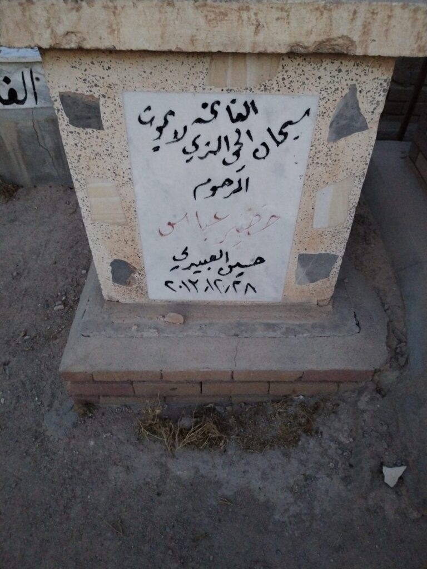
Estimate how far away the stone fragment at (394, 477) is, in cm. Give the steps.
Edges: (382, 468), (406, 468)
True span ~ 7.8 cm
Apparent span = 406 - 382 = 24 px
Focal length ~ 430 px
Depth = focal length * true span / apparent span = 430 * 7.8 / 24 = 139.8 cm
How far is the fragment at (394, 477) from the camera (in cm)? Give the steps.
Edges: (382, 467), (406, 467)
True span ~ 7.9 cm
Apparent span = 406 - 382 = 24 px
Depth = focal length * true span / apparent span = 430 * 7.9 / 24 = 141.5 cm
